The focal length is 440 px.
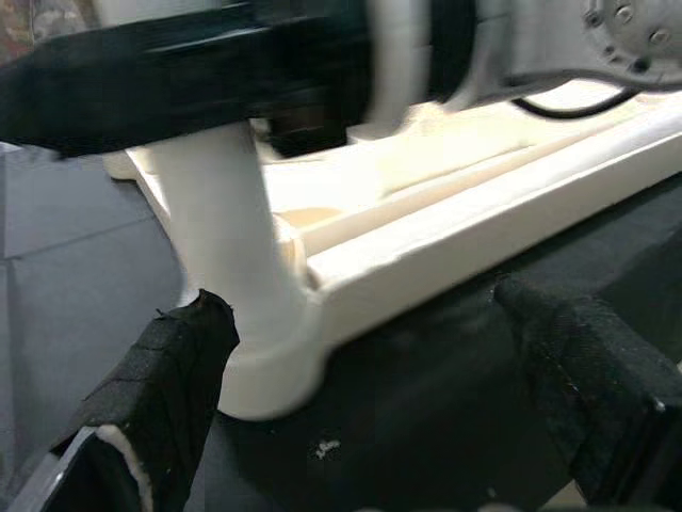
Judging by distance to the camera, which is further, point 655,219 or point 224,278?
point 655,219

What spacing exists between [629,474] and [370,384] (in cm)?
13.4

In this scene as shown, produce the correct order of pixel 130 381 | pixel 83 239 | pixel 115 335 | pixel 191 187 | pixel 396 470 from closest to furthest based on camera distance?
pixel 130 381 < pixel 191 187 < pixel 396 470 < pixel 115 335 < pixel 83 239

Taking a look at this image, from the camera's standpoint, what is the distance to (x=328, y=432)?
0.17 meters

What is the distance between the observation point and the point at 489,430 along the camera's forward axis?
0.18 metres

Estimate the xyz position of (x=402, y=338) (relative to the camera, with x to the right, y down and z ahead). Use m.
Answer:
(0.029, 0.040, 0.213)

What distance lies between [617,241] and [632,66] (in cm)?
16.5

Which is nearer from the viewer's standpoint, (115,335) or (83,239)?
(115,335)

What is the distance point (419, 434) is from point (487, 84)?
13.1 cm

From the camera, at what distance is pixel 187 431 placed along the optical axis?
7.7 cm

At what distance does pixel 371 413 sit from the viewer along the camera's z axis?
17.9 centimetres

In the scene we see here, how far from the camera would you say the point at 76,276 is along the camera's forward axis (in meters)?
0.29

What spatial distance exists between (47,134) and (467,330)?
18.6 centimetres

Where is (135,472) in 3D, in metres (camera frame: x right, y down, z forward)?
(-0.030, 0.031, 0.062)

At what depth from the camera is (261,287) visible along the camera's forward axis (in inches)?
6.18

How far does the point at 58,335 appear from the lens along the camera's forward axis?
239 mm

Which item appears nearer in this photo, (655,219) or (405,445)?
(405,445)

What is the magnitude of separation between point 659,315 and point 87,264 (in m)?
0.35

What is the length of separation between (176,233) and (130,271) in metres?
0.17

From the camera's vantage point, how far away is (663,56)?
134mm

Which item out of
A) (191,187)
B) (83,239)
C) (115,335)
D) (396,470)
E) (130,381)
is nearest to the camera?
(130,381)

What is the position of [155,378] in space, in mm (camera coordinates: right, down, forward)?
(-29, 19, 68)

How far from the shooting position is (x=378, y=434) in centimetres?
17.1
